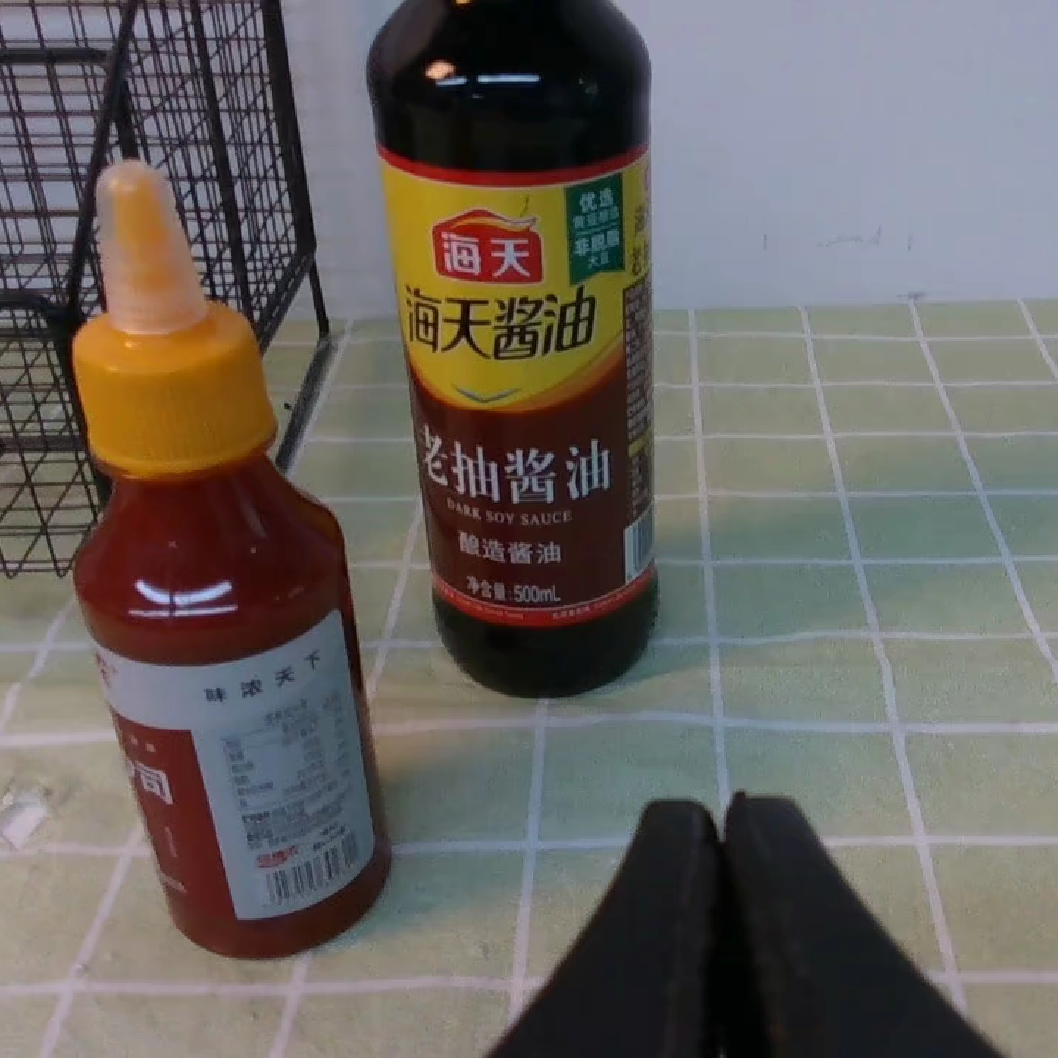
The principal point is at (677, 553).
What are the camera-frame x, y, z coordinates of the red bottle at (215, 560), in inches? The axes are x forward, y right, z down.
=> [9.8, -3.4, 0.1]
